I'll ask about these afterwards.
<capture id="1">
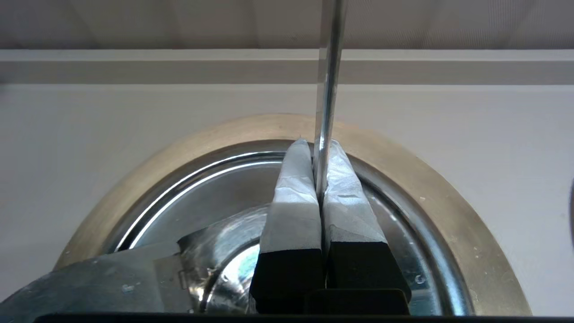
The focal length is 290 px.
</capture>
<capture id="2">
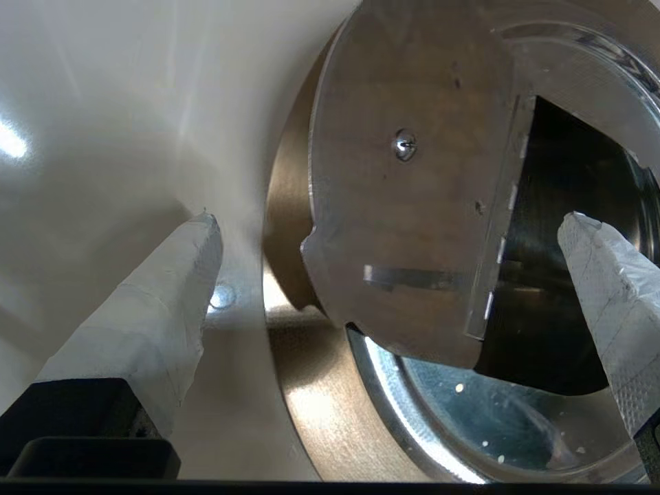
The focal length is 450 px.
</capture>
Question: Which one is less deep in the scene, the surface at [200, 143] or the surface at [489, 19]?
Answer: The surface at [200, 143].

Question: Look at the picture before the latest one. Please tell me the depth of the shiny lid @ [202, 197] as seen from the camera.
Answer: ~22.1 cm.

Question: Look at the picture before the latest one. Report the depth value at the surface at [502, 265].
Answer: ~18.8 cm.

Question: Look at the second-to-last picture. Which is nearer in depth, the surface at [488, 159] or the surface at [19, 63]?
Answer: The surface at [488, 159].

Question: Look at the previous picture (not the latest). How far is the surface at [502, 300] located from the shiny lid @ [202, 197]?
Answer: ~21.0 cm.

